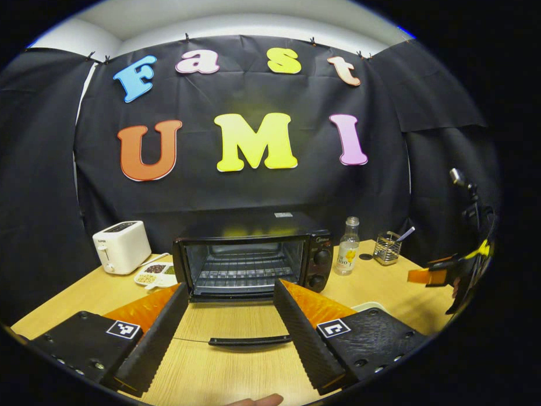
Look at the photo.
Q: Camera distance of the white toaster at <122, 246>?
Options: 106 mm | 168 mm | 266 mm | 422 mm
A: 422 mm
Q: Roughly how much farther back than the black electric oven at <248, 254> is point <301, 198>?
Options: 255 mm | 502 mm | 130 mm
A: 255 mm
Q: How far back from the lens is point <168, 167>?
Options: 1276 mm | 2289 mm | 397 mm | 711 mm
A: 711 mm
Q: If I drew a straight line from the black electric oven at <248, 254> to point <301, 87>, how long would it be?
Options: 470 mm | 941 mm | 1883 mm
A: 941 mm
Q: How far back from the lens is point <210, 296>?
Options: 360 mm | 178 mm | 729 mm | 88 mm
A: 360 mm
